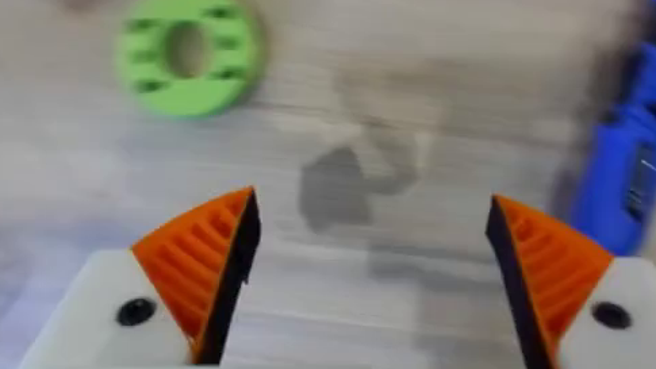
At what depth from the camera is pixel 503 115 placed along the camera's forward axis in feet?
1.116

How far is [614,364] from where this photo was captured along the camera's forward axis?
0.101 m

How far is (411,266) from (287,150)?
125 millimetres

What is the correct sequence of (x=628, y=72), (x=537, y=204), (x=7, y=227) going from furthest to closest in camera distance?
(x=7, y=227), (x=537, y=204), (x=628, y=72)

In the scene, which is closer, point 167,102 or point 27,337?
point 167,102

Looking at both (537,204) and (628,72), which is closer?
(628,72)

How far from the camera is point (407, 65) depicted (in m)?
0.345

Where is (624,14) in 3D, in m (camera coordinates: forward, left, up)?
(0.322, -0.202, 0.117)

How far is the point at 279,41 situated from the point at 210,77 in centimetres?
5.5

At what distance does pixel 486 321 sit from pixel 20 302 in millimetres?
355

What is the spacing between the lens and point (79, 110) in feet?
1.238

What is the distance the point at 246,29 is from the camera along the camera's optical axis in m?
0.340

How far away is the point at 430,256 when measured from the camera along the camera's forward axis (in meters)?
0.358

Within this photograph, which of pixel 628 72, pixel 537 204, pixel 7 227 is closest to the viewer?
pixel 628 72

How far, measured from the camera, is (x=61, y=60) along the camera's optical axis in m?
0.375

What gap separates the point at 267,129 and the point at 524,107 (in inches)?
7.23

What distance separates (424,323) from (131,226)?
230mm

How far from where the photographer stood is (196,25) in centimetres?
34.3

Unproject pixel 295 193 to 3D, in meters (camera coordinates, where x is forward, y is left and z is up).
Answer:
(0.365, 0.023, -0.007)

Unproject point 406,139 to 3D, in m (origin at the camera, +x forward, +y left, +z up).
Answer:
(0.351, -0.056, 0.032)

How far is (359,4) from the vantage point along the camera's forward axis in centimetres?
34.5

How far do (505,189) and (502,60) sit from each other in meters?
0.092

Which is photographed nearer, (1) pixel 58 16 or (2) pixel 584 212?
(2) pixel 584 212
